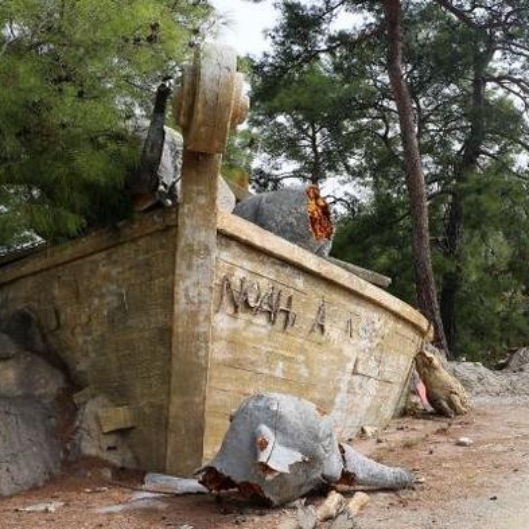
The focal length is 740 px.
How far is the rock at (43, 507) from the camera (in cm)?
428.1
